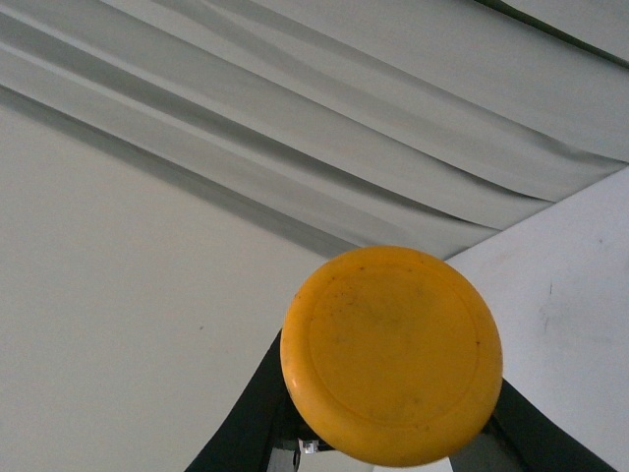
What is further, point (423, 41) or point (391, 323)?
point (423, 41)

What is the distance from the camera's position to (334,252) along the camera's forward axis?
90.7 cm

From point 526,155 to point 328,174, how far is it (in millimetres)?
299

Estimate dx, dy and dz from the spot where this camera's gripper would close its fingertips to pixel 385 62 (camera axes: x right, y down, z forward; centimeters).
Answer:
(6.4, -20.3, 29.4)

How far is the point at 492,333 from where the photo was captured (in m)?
0.068

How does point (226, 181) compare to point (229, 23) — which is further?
point (226, 181)

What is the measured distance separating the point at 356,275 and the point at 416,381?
0.066 feet

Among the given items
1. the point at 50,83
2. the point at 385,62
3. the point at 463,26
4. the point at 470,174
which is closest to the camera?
the point at 463,26

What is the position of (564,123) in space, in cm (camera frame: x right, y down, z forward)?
(25.9, -12.2, 40.3)

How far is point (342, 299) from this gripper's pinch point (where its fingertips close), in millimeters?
34

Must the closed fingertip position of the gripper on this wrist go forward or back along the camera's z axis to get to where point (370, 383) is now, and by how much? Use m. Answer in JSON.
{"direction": "back", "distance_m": 0.037}

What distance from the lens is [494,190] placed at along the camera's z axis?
0.559 m

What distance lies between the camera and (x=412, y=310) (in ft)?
0.221

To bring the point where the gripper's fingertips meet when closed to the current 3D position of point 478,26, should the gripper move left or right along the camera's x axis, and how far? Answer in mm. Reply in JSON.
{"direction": "right", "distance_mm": 135}

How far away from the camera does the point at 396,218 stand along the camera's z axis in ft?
2.370

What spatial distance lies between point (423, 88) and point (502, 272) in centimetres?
33.0

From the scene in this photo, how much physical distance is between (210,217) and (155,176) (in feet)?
0.500

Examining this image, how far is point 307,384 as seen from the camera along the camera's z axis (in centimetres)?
6.3

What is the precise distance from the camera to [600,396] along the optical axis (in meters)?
0.370

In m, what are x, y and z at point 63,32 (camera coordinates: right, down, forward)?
(-0.355, -0.293, 0.546)

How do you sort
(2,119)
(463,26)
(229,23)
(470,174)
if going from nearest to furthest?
(463,26) < (229,23) < (470,174) < (2,119)

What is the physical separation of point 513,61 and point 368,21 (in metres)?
0.139

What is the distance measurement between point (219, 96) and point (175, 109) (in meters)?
0.116

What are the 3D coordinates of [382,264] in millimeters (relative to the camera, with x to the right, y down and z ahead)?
(12, 4, 71)

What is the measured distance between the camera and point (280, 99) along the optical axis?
0.520 meters

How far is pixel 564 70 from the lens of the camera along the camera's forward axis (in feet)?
1.151

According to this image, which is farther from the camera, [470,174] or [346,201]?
[346,201]
